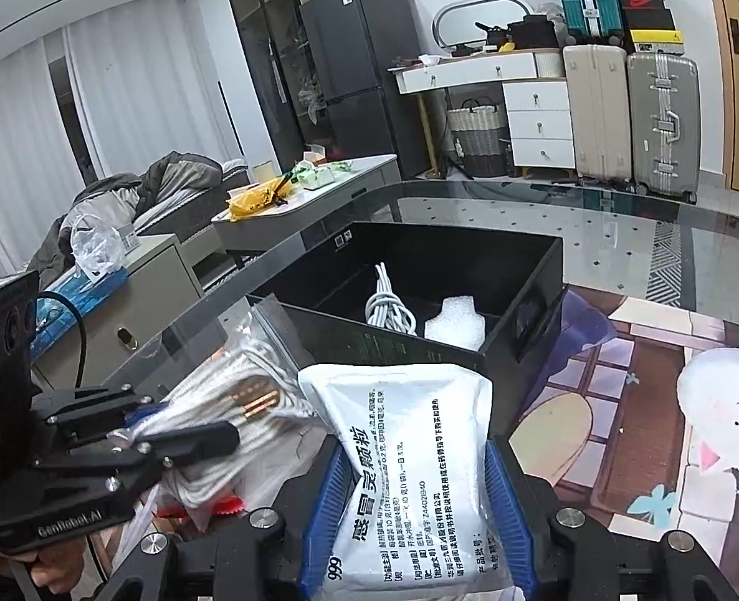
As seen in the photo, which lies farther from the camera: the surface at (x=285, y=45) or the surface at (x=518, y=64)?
The surface at (x=285, y=45)

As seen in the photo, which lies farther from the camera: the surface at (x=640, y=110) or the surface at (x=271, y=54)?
The surface at (x=271, y=54)

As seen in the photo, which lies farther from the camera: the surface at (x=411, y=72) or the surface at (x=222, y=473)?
The surface at (x=411, y=72)

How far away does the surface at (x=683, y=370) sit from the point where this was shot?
0.18 m

